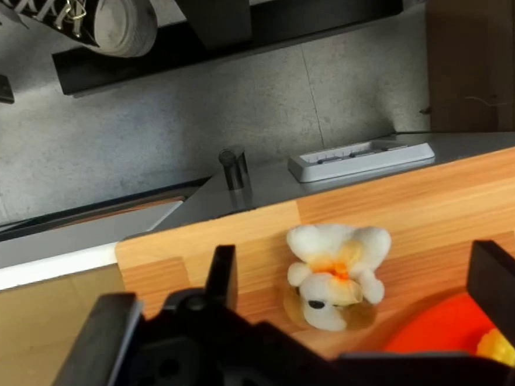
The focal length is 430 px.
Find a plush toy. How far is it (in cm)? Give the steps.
Pixel: (341, 252)
Edge pixels: (337, 330), (339, 224)
Size in the image = √((339 - 337)² + (330 - 224)²) = 106 px
Real size ≈ 5.5 cm
Depth = focal length × real size / size in the image = 430 × 5.5 / 106 = 22.3 cm
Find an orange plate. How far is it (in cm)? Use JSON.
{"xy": [449, 326], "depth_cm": 24.6}
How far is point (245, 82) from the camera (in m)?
0.795
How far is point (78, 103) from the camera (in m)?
0.796
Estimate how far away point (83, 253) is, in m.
0.251
